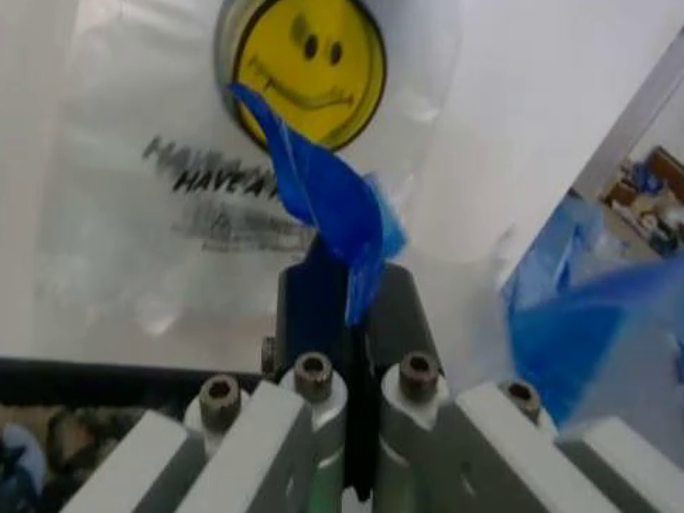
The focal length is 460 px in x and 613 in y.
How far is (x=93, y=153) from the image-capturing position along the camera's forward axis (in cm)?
29.7

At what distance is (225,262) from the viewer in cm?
39.9

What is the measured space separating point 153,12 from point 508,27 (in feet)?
1.21

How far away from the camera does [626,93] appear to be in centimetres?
64.6

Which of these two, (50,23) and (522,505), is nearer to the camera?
(522,505)

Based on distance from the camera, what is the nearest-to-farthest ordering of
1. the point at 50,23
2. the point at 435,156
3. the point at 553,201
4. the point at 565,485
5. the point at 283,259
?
the point at 565,485
the point at 50,23
the point at 283,259
the point at 435,156
the point at 553,201

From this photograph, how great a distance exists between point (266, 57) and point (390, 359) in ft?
0.91

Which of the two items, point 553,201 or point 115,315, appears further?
point 553,201

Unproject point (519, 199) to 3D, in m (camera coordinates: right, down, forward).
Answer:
(0.244, -0.059, 0.667)

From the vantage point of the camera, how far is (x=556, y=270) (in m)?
0.97

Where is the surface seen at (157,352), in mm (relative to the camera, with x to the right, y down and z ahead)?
(-218, 85, 520)

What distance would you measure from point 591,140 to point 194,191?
0.56 m

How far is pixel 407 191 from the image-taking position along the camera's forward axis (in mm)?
558

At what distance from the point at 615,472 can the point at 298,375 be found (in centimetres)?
5.2

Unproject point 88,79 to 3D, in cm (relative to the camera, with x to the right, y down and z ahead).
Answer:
(-16.5, -8.6, 28.1)

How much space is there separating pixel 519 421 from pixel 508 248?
2.242ft

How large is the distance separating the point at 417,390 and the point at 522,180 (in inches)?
23.93

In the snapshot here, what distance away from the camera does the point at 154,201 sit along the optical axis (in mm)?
334

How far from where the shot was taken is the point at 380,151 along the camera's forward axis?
45.8 cm

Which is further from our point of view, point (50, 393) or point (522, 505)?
point (50, 393)

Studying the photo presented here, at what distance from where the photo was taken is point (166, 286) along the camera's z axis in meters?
0.37

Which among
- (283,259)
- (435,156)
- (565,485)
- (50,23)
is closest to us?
(565,485)

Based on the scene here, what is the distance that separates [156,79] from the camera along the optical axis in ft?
0.99
